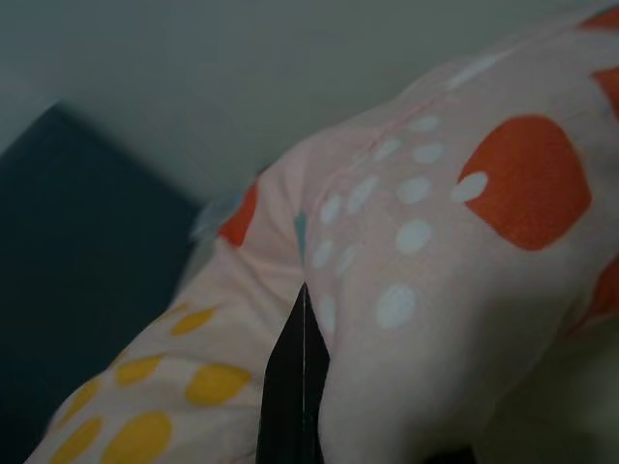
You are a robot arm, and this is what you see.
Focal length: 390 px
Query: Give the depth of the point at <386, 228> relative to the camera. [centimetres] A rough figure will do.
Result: 7 centimetres
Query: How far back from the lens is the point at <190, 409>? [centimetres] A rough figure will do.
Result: 9 centimetres
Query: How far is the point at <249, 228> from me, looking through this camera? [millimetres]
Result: 136 millimetres
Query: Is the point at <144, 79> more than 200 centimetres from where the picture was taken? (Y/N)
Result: N
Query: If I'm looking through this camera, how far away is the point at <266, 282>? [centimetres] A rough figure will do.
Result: 12 centimetres
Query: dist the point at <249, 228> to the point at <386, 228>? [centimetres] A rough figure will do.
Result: 8 centimetres
